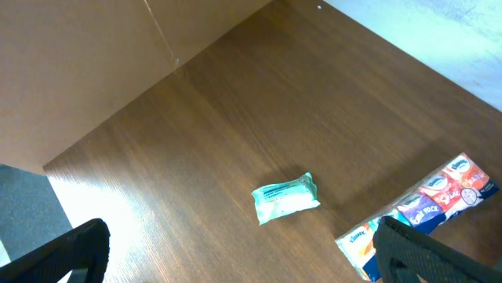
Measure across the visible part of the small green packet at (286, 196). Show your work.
Real size: about 11.6 cm
Edges: (256, 207), (316, 187)
Apparent size = sqrt((316 - 256)^2 + (207 - 187)^2) = 63 px
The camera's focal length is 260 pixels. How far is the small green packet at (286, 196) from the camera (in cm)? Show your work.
Depth = focal length * real size / apparent size = 260 * 11.6 / 63 = 47.9 cm
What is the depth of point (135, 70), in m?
0.571
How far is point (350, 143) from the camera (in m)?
0.522
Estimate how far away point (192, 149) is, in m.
0.553
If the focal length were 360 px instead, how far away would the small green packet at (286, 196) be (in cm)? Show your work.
Depth = focal length * real size / apparent size = 360 * 11.6 / 63 = 66.3 cm
